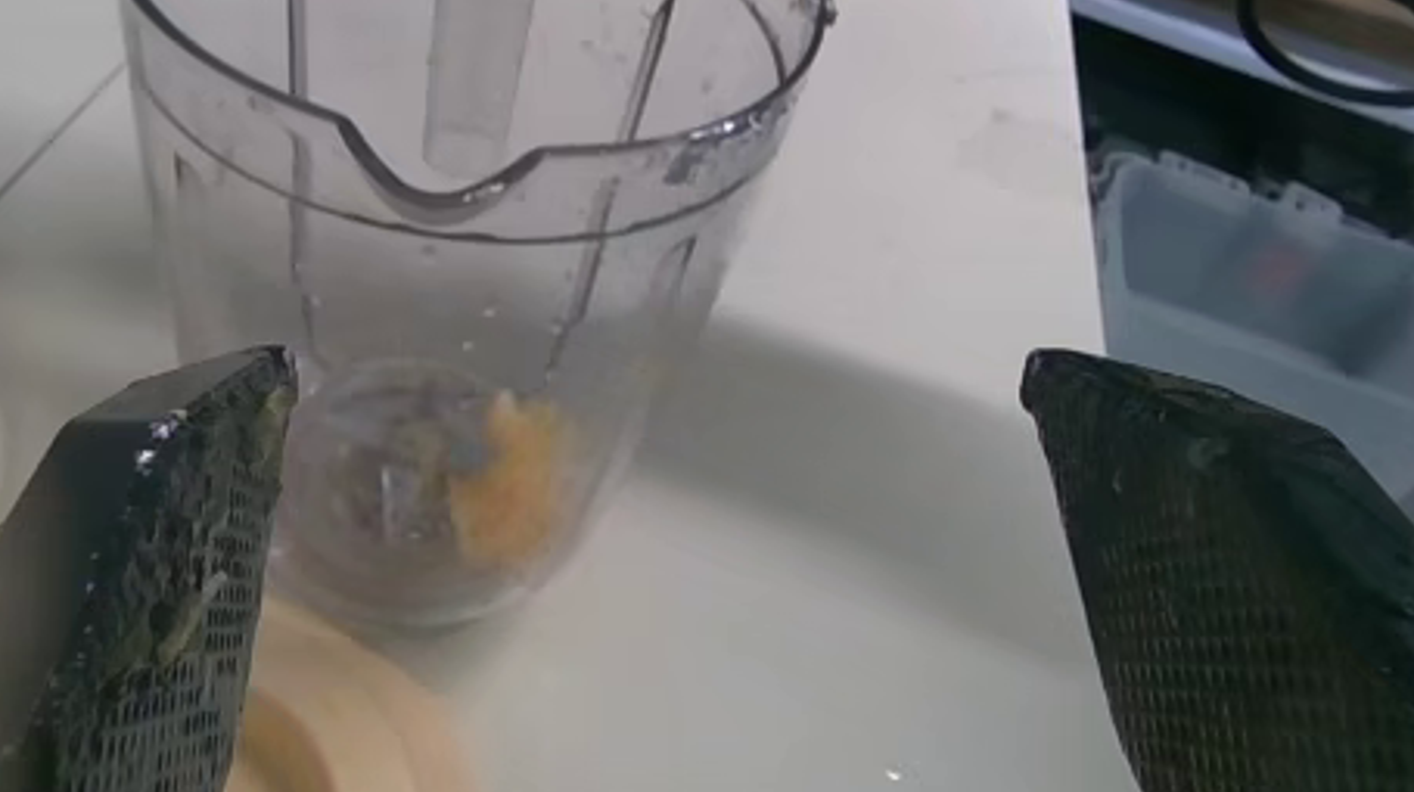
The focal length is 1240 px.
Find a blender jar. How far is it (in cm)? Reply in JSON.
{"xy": [470, 48], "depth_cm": 29.5}
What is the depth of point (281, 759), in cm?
26.5
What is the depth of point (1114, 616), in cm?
8.6
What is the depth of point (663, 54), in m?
0.270
